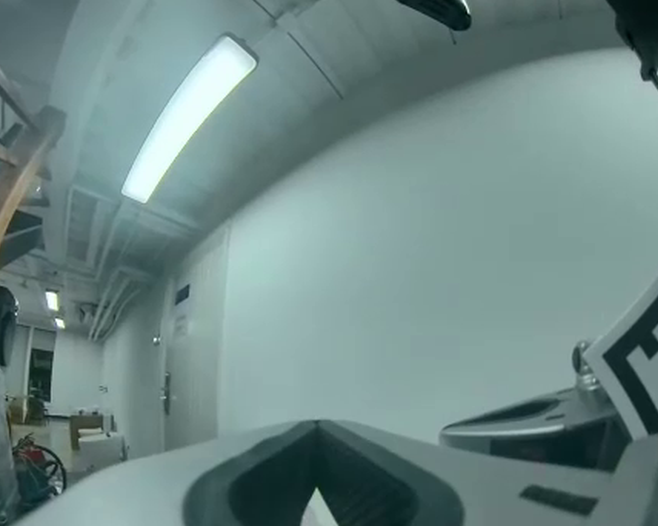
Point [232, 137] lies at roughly 123.4 cm from the camera.
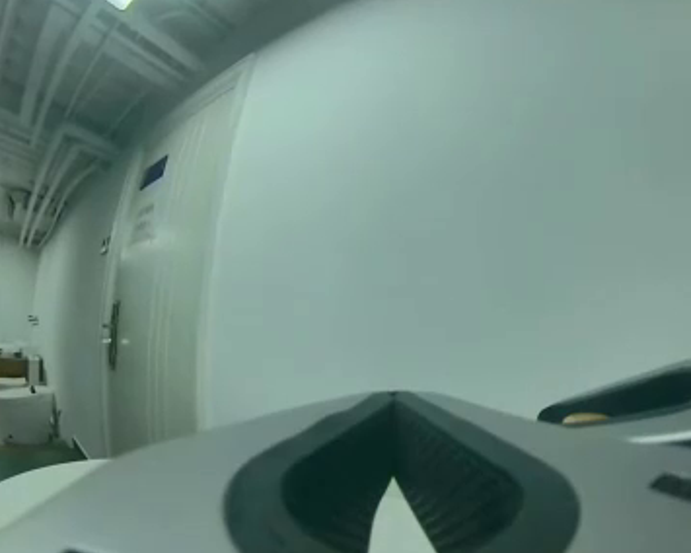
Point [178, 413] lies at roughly 80.0 cm from the camera.
